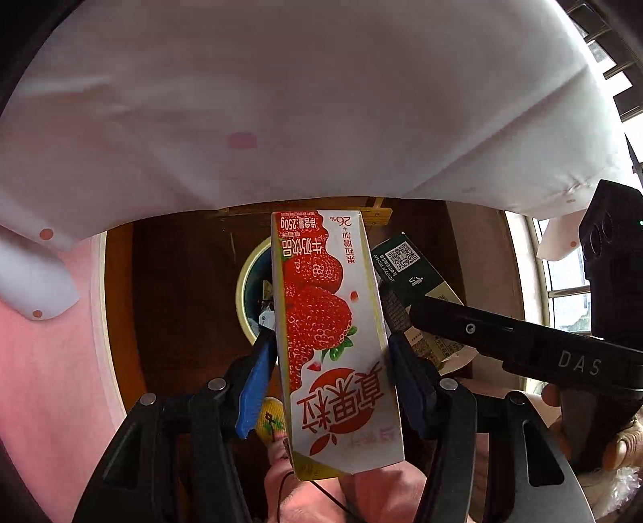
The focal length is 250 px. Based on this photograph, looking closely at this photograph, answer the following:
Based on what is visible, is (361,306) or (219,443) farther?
(361,306)

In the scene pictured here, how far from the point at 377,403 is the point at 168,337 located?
689mm

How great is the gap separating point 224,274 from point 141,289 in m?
0.269

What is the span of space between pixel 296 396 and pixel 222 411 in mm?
31

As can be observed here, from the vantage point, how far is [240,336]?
63.4cm

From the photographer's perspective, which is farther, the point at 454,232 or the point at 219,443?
the point at 454,232

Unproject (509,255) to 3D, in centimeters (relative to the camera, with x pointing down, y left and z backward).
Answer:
(-2.4, -53.0, -55.2)

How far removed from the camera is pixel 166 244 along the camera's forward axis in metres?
0.623

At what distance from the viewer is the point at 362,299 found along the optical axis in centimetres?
9.5

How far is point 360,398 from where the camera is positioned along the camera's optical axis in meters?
0.083

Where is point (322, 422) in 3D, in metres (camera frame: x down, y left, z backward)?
(0.061, 0.000, -0.080)

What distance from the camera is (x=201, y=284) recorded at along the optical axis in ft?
2.079

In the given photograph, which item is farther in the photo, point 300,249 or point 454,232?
point 454,232

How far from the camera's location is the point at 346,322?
92 millimetres

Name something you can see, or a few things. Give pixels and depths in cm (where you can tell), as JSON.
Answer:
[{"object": "chocolate box", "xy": [414, 282]}, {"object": "strawberry milk carton", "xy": [330, 322], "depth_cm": 9.2}, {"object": "bin", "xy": [245, 290], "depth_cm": 44.9}]

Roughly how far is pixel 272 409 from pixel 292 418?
0.630 meters

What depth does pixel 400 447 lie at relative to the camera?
0.076 m

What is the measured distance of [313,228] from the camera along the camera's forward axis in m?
0.105
